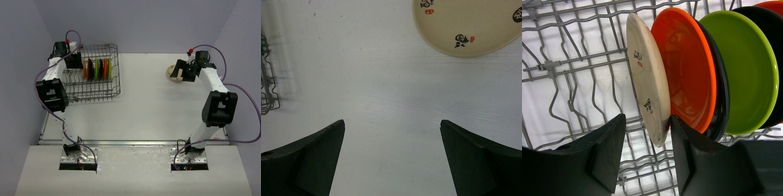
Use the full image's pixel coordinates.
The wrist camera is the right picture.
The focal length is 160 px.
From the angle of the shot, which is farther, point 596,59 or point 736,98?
point 596,59

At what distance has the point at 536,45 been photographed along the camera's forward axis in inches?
9.05

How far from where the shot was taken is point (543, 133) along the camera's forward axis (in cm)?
25.3

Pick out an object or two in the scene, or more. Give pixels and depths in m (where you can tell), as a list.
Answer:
- orange plate (685, 73): 0.171 m
- cream plate (646, 77)
- dish rack (548, 65): 0.231 m

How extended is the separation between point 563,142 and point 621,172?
4.27 inches

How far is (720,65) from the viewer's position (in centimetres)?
12.5

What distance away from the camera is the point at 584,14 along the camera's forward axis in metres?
0.232

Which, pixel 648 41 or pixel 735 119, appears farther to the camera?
pixel 735 119

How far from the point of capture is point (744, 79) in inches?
6.42

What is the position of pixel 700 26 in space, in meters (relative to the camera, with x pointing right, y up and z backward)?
(0.039, 0.062, -0.133)

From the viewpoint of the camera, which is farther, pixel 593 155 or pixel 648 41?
pixel 648 41

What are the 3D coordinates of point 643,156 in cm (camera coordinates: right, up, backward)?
(-1.7, -9.8, -27.9)

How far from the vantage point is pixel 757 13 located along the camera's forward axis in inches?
6.13

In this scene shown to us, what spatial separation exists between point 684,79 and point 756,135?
0.740ft

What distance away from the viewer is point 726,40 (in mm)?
169

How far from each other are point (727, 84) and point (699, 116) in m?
0.043

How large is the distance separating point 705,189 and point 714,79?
0.284ft

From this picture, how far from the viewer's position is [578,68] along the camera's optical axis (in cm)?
24.1
